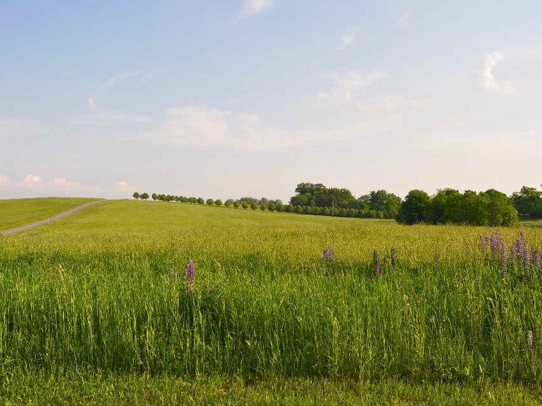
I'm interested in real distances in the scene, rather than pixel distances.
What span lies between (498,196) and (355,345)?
133ft

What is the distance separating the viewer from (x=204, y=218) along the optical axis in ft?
171

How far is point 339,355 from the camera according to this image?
459 centimetres

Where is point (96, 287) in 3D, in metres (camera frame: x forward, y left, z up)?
(6.19, 3.02, -1.47)

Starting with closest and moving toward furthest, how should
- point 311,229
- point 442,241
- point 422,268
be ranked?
point 422,268
point 442,241
point 311,229

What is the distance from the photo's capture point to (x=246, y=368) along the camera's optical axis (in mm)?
4572

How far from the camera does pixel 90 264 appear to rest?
386 inches

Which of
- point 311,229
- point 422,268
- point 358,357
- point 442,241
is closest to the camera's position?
point 358,357

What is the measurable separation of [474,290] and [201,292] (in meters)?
4.31

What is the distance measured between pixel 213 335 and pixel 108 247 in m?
9.34

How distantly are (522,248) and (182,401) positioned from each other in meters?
6.88

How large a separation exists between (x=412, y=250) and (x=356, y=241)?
3849 millimetres

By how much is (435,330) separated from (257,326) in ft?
8.39

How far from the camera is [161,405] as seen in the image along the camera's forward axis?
3.71m

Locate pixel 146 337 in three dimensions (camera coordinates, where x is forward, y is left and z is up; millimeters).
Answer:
(4777, 1660, -1797)

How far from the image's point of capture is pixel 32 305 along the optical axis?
5.34 meters

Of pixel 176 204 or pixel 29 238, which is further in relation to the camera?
pixel 176 204

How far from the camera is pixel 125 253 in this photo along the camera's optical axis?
11.4 metres

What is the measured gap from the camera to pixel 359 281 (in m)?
7.29

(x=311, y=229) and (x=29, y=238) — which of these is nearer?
(x=29, y=238)

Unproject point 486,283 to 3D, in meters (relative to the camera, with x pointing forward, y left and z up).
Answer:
(6.44, -3.80, -1.42)

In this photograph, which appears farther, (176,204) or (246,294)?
(176,204)

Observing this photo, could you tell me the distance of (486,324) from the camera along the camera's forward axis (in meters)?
5.53
